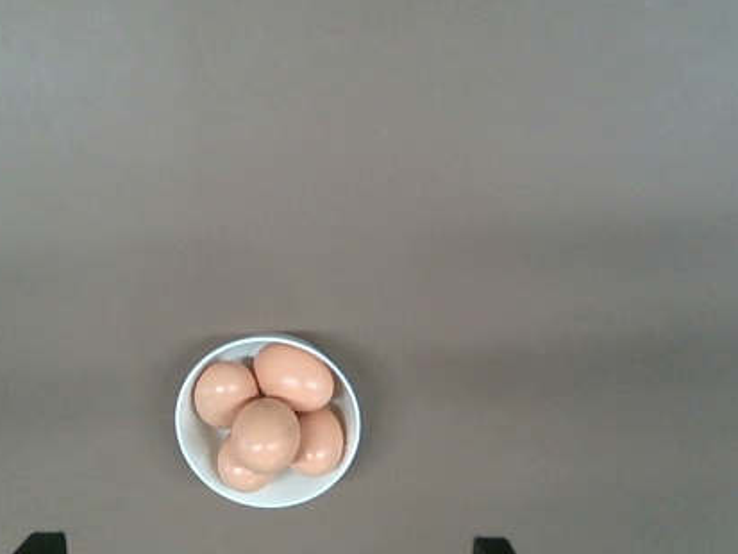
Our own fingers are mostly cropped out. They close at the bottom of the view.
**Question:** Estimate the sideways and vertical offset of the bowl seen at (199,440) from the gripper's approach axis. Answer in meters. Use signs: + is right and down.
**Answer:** [-0.07, 0.07]

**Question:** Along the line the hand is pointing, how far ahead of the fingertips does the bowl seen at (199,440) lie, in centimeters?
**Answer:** 30

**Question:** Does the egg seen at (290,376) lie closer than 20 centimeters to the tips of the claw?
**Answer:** No.

